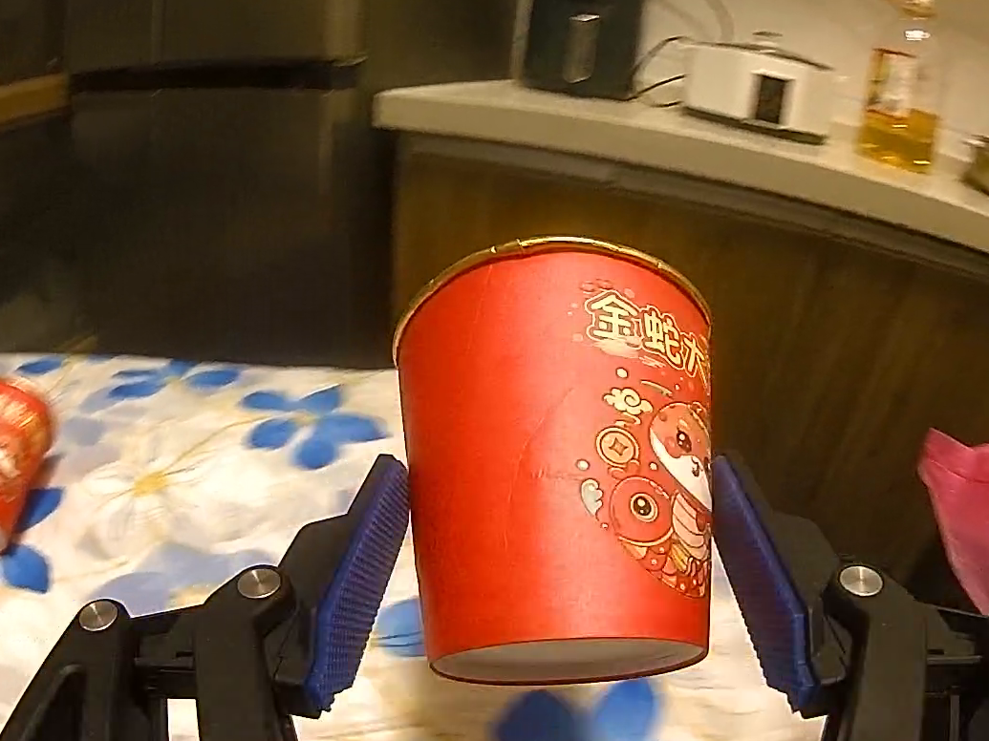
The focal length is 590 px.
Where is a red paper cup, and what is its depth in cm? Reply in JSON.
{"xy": [553, 364], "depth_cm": 10.8}
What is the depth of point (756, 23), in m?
1.061
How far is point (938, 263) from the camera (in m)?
0.664
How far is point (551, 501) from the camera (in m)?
0.091
